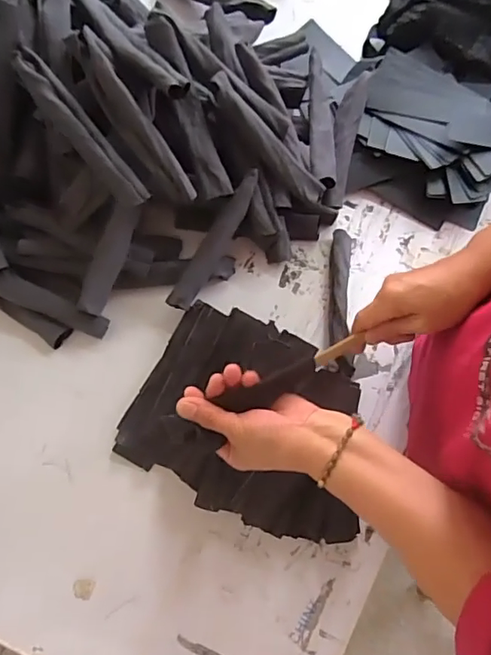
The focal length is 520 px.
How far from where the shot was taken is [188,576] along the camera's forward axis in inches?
23.70

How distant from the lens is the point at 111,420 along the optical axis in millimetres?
645

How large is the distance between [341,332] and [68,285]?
1.145ft

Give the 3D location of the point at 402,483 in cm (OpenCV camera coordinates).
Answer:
(12.4, 12.3, 39.7)

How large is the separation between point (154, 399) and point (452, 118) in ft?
1.73

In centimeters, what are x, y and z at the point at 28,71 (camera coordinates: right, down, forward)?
(-21.9, -25.8, 56.3)

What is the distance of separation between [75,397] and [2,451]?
0.345ft

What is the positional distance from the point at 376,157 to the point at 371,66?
124 millimetres

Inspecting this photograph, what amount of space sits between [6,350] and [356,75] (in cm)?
59.4

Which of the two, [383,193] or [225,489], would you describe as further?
[383,193]

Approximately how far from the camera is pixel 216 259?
664 millimetres

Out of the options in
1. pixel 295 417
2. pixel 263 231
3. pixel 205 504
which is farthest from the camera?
pixel 263 231

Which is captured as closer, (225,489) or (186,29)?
(225,489)

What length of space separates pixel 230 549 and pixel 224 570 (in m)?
0.02

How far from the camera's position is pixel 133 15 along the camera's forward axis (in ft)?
2.53

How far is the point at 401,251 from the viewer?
0.69m

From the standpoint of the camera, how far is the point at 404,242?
69.7 cm

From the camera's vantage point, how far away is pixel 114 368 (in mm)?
662

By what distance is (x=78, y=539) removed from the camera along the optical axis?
2.005 ft

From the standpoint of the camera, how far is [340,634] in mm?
575

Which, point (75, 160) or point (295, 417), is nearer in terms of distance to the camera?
point (295, 417)

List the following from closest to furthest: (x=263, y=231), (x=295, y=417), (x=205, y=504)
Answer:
(x=295, y=417) → (x=205, y=504) → (x=263, y=231)

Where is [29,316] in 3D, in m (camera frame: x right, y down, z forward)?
(-0.266, -0.012, 0.667)
